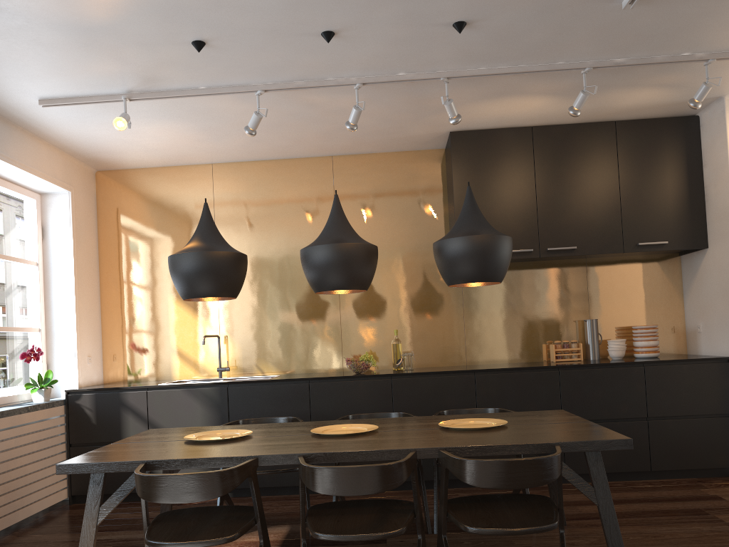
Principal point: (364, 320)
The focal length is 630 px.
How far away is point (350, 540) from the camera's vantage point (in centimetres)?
247

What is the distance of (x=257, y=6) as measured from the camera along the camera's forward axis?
304cm

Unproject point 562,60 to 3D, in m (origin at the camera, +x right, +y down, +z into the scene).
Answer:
(1.20, -1.58, 3.83)

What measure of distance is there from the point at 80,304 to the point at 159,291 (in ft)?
2.13

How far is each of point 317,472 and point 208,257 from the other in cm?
129

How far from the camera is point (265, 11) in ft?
10.1

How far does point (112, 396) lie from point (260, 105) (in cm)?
247

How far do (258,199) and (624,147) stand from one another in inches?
121

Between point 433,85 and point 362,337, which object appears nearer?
point 433,85

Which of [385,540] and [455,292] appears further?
[455,292]

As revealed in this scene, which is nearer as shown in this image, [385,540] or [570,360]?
[385,540]

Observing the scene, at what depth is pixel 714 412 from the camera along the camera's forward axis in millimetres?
4660

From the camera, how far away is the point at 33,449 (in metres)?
4.45

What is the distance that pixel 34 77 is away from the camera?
3693mm

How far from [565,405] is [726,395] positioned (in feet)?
3.87

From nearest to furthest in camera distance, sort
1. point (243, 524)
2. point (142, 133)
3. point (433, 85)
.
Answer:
point (243, 524) → point (433, 85) → point (142, 133)

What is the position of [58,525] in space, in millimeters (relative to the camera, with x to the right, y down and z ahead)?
(-2093, 1395, 4298)

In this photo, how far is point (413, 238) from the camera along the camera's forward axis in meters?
5.50

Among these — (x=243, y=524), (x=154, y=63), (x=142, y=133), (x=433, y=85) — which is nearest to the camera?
(x=243, y=524)

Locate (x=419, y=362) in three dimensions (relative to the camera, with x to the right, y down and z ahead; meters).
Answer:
(0.48, 0.36, 5.47)

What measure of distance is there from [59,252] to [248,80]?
2.37 metres

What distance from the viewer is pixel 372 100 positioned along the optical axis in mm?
4305

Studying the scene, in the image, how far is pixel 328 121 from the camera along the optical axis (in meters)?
4.68
